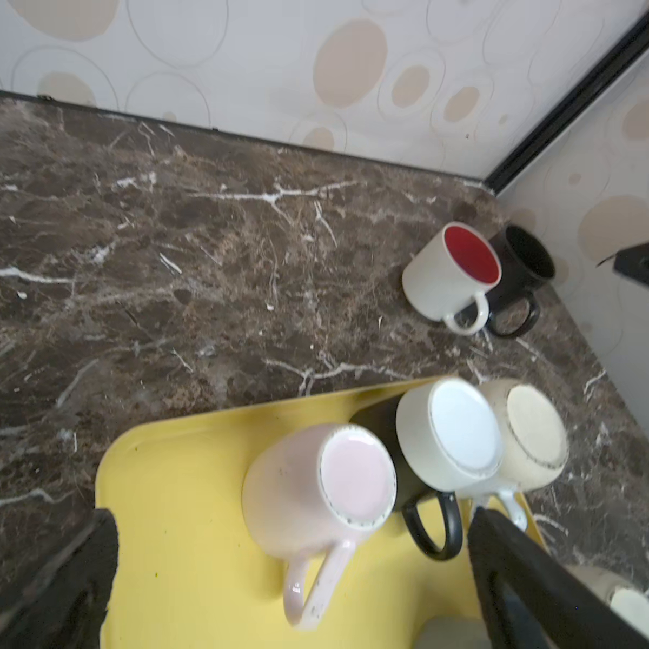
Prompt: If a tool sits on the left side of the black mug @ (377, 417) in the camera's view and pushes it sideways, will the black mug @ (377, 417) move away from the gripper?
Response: Yes

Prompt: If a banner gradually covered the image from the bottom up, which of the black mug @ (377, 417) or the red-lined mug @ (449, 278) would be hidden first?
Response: The black mug

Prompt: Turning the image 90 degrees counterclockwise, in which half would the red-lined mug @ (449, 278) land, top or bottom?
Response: Top

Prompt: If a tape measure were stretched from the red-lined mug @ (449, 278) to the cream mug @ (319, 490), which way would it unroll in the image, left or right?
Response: Left

